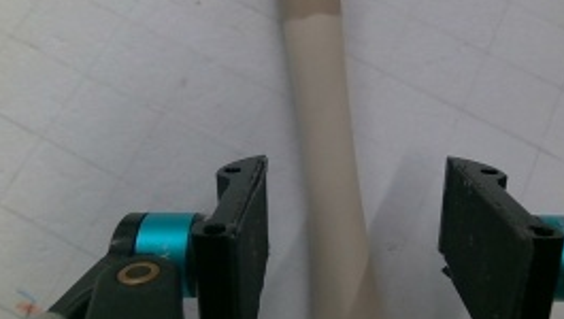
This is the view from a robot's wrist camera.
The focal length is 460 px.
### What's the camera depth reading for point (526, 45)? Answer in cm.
13.1

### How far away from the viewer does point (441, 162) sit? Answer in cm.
12.1

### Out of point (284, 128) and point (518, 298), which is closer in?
point (518, 298)

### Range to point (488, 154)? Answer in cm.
12.2

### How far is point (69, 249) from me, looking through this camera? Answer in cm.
11.4

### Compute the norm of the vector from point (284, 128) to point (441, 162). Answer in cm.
4.3

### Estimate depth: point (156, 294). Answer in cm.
6.3

